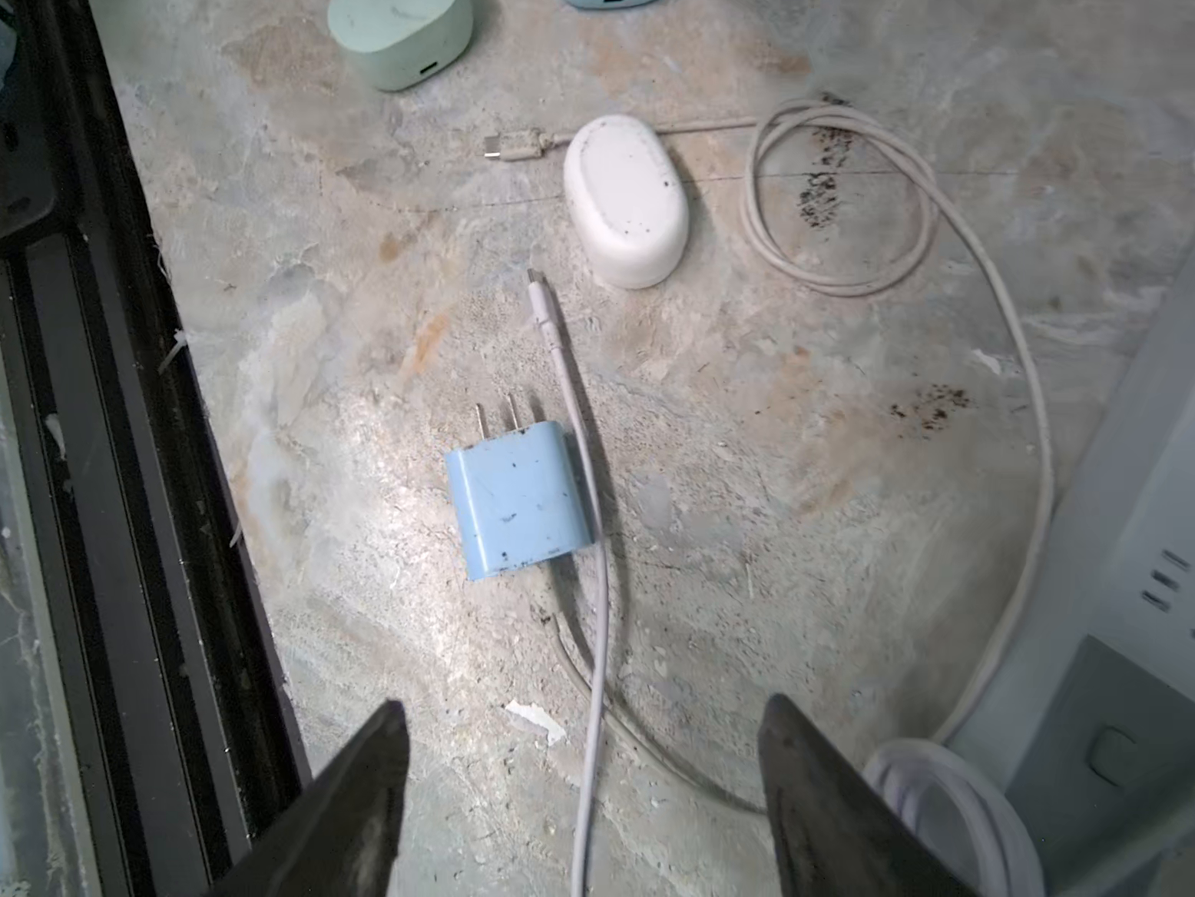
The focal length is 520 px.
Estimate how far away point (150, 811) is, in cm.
18.6
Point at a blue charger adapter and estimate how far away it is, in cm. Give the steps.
Location: (515, 495)
Edge pixels: (496, 436), (532, 563)
Size in the image = √((532 - 496)² + (563 - 436)²) = 132 px
Physical size ≈ 4.2 cm
Depth = focal length × physical size / size in the image = 520 × 4.2 / 132 = 16.5 cm
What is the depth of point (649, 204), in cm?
18.8
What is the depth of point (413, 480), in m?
0.205
